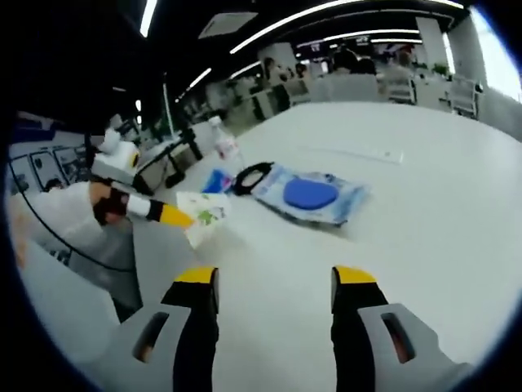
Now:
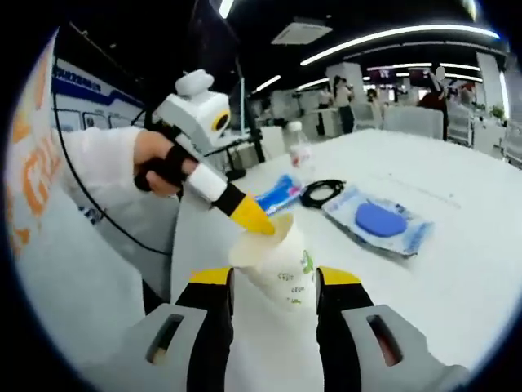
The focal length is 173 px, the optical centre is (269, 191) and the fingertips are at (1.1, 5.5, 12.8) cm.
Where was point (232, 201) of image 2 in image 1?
[157, 212]
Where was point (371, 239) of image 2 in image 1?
[301, 214]
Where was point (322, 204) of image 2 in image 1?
[251, 189]
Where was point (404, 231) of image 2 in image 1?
[336, 200]
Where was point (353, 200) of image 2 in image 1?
[280, 179]
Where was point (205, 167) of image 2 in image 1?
[134, 196]
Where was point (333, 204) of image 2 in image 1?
[261, 187]
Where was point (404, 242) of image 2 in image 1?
[334, 211]
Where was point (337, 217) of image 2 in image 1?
[266, 199]
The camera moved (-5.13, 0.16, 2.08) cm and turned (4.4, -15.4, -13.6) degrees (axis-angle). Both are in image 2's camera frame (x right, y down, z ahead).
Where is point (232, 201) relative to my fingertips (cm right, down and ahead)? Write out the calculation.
Match in image 1: (157, 212)
Lens distortion: too large to triangulate
Depth ≈ 14.2 cm
Right of the camera = (x − centre x) × depth ÷ focal length = (232 − 269) × 14.2 ÷ 173 = -3.0 cm
Down from the camera = (y − centre y) × depth ÷ focal length = (201 − 191) × 14.2 ÷ 173 = 0.8 cm
Offset = (right, down, depth) − fingertips = (-3.0, 0.8, 14.2) − (1.1, 5.5, 12.8) = (-4.1, -4.7, 1.4) cm
Would the fingertips close on that exact spot? no
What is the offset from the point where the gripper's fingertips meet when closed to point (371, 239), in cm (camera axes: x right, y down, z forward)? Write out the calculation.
Match in image 1: (301, 214)
Lens distortion: too large to triangulate
Depth ≈ 23.1 cm
Right of the camera ≈ 16.1 cm
Down from the camera ≈ 7.6 cm
Offset = (right, down, depth) − fingertips = (16.1, 7.6, 23.1) − (1.1, 5.5, 12.8) = (15.0, 2.1, 10.3) cm
Would the fingertips close on that exact spot? no
